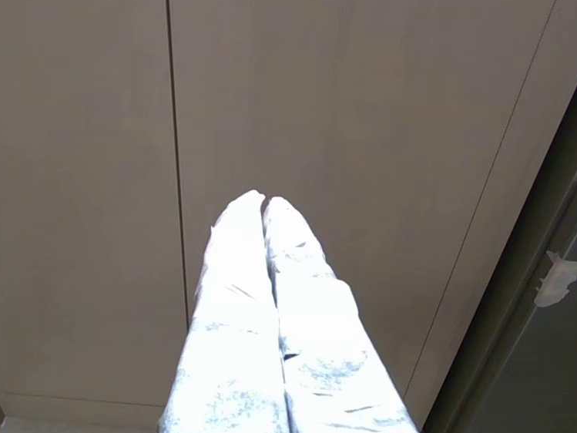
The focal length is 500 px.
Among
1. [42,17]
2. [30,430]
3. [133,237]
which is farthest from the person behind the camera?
[30,430]

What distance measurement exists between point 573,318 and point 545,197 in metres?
0.192

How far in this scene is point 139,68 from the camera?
64.9 centimetres

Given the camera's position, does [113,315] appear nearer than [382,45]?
No

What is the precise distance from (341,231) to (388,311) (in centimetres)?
21.2

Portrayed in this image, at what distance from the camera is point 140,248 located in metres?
0.851

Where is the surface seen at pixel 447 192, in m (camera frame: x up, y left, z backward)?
(0.034, -0.230, -0.782)

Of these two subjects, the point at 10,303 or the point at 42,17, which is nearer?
the point at 42,17

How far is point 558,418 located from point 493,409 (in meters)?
0.123

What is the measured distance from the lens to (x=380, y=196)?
2.575ft

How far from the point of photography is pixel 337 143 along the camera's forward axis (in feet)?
2.393

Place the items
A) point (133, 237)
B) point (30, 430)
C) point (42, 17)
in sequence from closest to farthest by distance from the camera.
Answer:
1. point (42, 17)
2. point (133, 237)
3. point (30, 430)

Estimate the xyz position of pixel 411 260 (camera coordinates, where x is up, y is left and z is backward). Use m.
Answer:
(-0.074, -0.198, -0.864)

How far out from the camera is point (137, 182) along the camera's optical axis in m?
0.763

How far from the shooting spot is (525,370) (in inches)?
35.23

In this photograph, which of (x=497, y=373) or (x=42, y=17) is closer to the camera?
(x=42, y=17)

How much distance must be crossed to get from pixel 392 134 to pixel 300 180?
14.6 cm

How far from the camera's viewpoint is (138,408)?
3.927ft

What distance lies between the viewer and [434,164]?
2.468 ft

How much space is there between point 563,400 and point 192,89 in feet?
2.765

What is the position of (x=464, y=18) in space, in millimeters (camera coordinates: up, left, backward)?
(230, -201, -631)

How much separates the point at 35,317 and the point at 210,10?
0.730 m

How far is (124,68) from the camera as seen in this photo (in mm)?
648
